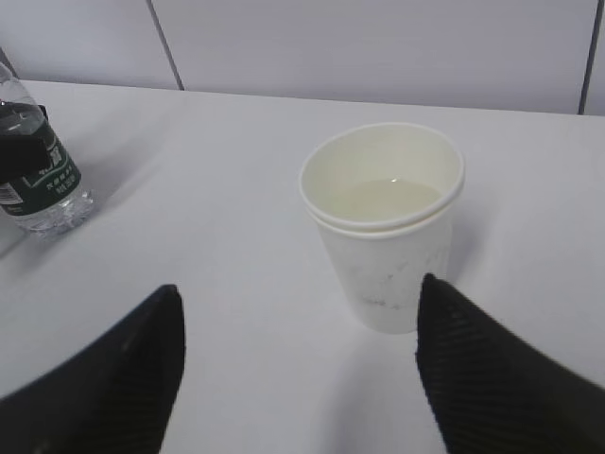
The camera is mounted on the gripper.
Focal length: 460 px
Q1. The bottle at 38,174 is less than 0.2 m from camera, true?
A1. nope

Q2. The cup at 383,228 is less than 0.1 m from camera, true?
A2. nope

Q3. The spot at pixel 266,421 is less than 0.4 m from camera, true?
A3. yep

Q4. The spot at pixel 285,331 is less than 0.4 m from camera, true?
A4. yep

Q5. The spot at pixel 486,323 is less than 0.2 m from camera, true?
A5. yep

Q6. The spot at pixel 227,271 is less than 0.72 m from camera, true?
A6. yep

